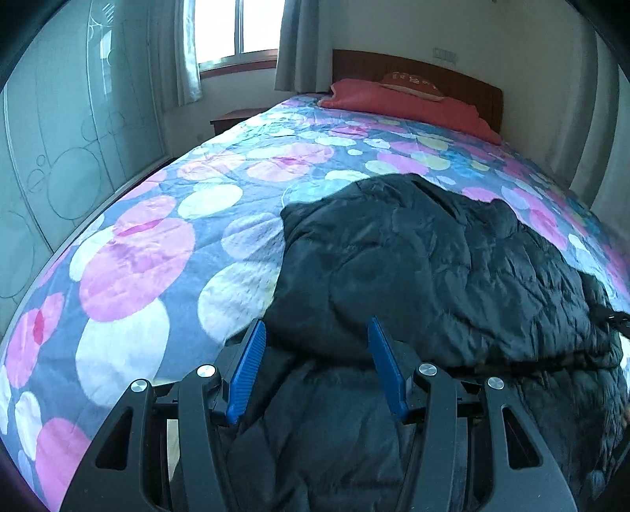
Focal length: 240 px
Q: What's the straight distance from point (x=343, y=123) over to the bed at (x=157, y=256)?
A: 226 millimeters
B: 408 millimeters
C: 1335 millimeters
D: 738 millimeters
A: D
Q: camera to point (x=239, y=322) distance pls
A: 271 millimeters
B: 181 millimeters
C: 121 millimeters
D: 81 millimeters
A: B
Q: Can you tell me which is farther away, point (x=343, y=123) or the bed at (x=157, y=256)?
A: the bed at (x=157, y=256)
B: point (x=343, y=123)
A: B
Q: From the camera's viewpoint, is point (x=186, y=181) closer in than point (x=175, y=105)?
A: No
B: Yes
A: B
Q: Is point (x=332, y=127) nearer to the camera than point (x=209, y=110), or the other way round?
A: point (x=332, y=127)
B: point (x=209, y=110)
A: A
Q: Depth reading at point (x=204, y=386)?
A: 64 millimeters
B: 185 millimeters
C: 109 millimeters
D: 38 millimeters
A: A
Q: Judging from the image, how far is point (x=209, y=110) from point (x=186, y=181)?
A: 1682 millimeters
B: 182 millimeters
C: 801 millimeters
D: 382 millimeters
A: A
Q: Measure the straight-line distance from point (x=332, y=127) to point (x=175, y=105).
A: 5615 millimeters
B: 1727 millimeters
C: 957 millimeters
D: 3114 millimeters
A: B
